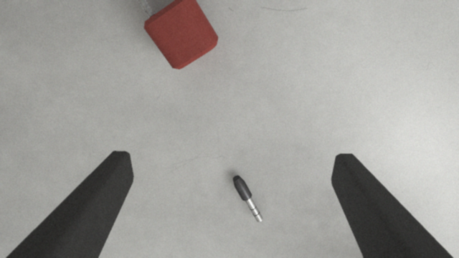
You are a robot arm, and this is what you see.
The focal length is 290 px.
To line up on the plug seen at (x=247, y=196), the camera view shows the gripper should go down.
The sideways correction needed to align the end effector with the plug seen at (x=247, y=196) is 12 mm to the right.
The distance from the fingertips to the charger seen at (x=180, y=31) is 86 mm.
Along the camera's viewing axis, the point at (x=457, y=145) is 230 mm out.
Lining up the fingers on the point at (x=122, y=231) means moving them 103 mm to the left and 138 mm down.
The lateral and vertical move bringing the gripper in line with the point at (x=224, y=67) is 6 mm to the left and 20 mm up.
